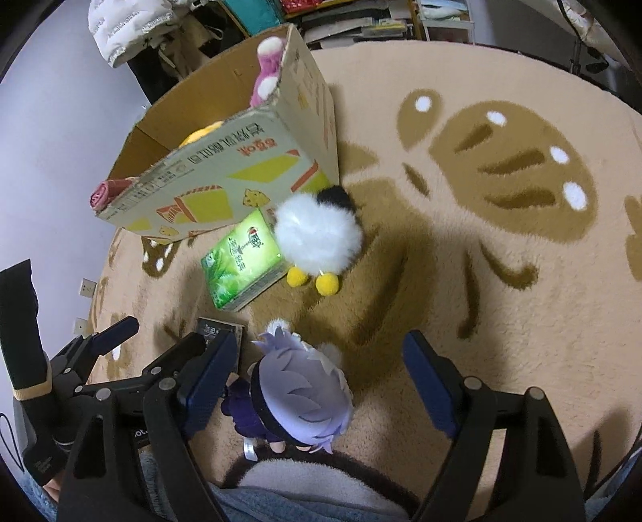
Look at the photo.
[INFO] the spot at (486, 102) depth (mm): 168
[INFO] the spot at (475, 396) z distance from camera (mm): 62
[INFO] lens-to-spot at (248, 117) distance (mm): 110
